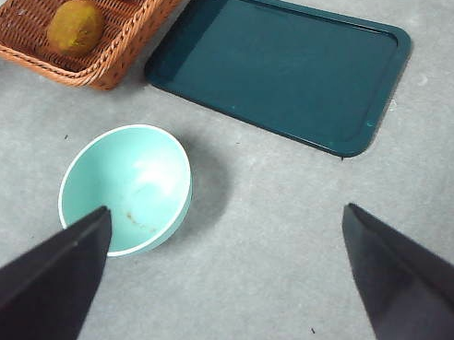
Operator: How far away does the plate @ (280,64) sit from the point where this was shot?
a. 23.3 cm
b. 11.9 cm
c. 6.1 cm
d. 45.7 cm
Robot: d. 45.7 cm
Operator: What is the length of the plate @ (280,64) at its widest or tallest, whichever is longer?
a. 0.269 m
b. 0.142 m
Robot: a. 0.269 m
